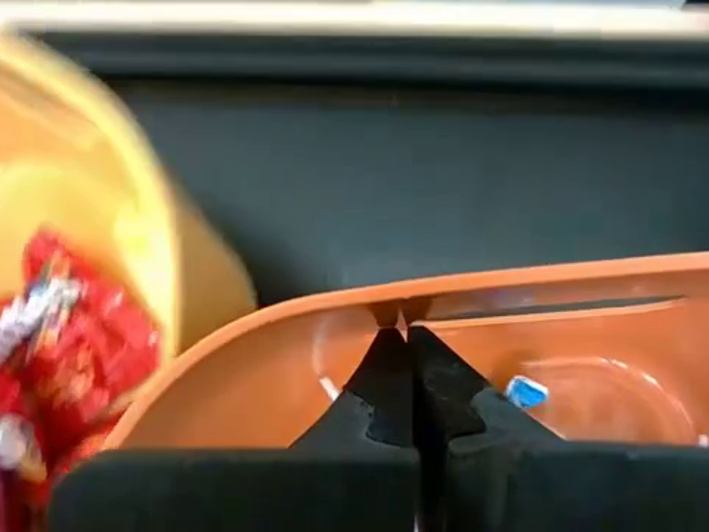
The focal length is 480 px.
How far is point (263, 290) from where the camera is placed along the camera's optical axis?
0.205 metres

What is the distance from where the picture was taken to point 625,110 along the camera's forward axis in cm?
19.8

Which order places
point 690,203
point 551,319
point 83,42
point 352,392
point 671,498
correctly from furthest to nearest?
point 83,42 > point 690,203 > point 551,319 > point 352,392 > point 671,498

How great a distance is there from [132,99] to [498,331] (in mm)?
194

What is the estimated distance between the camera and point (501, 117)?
20.5 cm

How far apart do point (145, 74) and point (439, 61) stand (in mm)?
133

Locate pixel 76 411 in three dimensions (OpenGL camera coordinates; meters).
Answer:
(-0.107, -0.056, -0.181)

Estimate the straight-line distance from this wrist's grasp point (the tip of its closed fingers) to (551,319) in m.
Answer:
0.084

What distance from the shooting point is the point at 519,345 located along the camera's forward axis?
0.565ft

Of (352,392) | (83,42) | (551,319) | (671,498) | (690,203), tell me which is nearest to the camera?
(671,498)

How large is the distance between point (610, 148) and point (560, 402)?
10.5 cm

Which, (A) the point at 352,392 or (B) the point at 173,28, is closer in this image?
(A) the point at 352,392

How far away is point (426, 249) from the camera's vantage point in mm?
202

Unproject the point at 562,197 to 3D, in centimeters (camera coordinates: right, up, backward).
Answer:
(8.5, 2.8, -19.9)

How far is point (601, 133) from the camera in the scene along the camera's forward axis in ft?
0.652

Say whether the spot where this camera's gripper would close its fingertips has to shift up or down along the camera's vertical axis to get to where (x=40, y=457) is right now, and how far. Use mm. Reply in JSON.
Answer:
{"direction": "down", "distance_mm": 50}

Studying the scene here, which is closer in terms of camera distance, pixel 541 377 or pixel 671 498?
pixel 671 498

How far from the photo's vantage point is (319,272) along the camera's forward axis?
0.670 feet

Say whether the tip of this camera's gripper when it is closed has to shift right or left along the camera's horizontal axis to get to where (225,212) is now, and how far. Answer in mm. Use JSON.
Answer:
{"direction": "left", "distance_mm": 66}

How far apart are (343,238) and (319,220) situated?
0.013m

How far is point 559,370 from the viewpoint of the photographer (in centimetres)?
17.6

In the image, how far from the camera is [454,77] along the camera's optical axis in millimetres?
199

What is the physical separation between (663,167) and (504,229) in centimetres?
6.8

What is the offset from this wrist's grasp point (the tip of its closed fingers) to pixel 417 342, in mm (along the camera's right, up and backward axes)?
(3, 4, 13)

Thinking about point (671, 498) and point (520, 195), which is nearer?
point (671, 498)

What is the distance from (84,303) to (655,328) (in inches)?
8.40

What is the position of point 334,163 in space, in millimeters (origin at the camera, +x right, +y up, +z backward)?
(-9, 45, -211)
